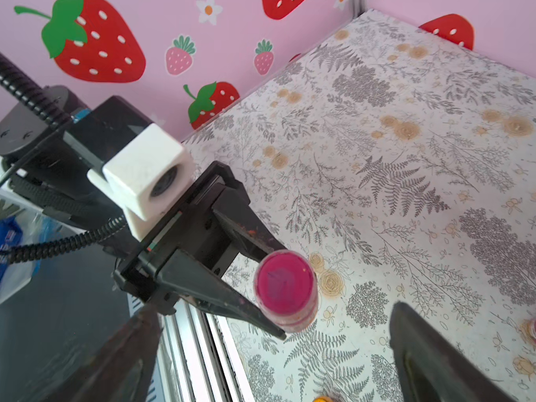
The pink jar located at (x=283, y=279): how wide?
Answer:
31 millimetres
